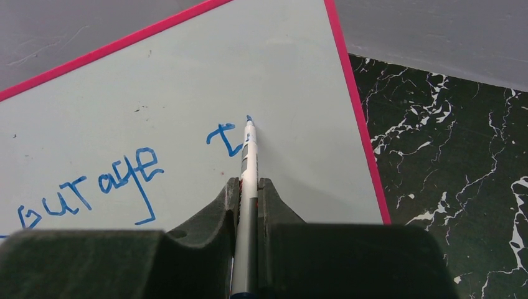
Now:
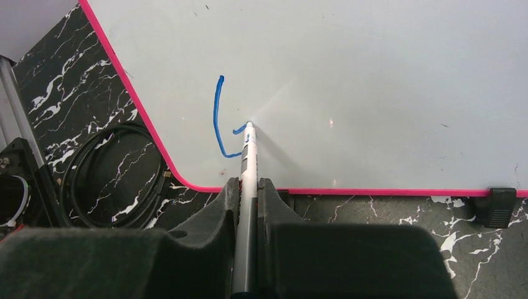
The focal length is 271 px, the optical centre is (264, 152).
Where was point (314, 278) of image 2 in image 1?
on the gripper
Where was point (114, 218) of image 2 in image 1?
out of view
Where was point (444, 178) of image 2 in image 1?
out of view
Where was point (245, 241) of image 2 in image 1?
moved
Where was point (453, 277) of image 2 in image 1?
on the gripper
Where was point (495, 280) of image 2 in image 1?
out of view
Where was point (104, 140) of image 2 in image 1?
out of view
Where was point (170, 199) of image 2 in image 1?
out of view
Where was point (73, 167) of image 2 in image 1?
out of view
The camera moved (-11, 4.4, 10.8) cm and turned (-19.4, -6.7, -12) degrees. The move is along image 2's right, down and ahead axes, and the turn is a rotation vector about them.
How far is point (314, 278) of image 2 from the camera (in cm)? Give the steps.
Match in image 1: it moves with the camera, so can't triangulate
Depth by eye ≈ 3.1 cm
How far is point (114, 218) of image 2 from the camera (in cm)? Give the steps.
Match in image 1: out of view, so can't triangulate
Depth by eye ≈ 30.3 cm
